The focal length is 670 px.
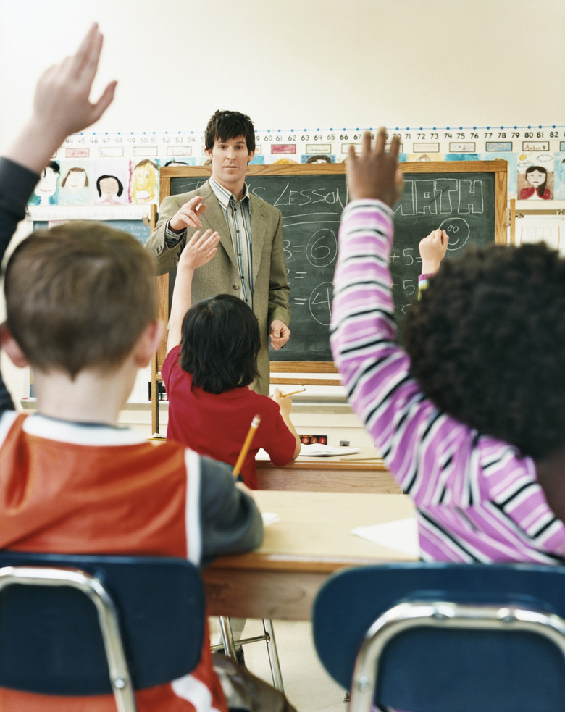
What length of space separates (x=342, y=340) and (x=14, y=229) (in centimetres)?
46

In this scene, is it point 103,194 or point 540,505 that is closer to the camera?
point 540,505

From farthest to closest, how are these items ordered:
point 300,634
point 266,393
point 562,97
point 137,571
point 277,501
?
point 562,97 > point 266,393 > point 300,634 > point 277,501 > point 137,571

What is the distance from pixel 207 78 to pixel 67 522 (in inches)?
161

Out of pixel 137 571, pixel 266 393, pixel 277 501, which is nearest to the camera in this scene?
pixel 137 571

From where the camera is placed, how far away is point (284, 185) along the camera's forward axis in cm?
389

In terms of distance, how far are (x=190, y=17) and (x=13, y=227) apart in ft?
13.1

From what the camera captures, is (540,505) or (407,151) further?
(407,151)

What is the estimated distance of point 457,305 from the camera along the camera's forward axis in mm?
737

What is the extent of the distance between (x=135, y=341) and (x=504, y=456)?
45cm

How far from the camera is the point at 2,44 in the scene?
4.48 m

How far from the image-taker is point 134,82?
4.35 meters

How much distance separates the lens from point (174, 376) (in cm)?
183

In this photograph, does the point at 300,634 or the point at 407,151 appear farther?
the point at 407,151

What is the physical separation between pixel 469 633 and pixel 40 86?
0.82m

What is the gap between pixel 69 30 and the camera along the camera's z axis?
14.5ft

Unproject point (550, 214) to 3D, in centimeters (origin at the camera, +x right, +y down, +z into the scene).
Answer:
(165, -87, 410)

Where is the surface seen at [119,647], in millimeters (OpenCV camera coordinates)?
(-174, 311, 710)

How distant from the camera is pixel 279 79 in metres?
4.27

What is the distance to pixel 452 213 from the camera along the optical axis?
148 inches

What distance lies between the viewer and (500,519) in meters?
0.72

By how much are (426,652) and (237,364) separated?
1.11 m

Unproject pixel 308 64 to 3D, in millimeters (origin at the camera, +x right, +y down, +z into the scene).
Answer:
(164, -1862, 4246)
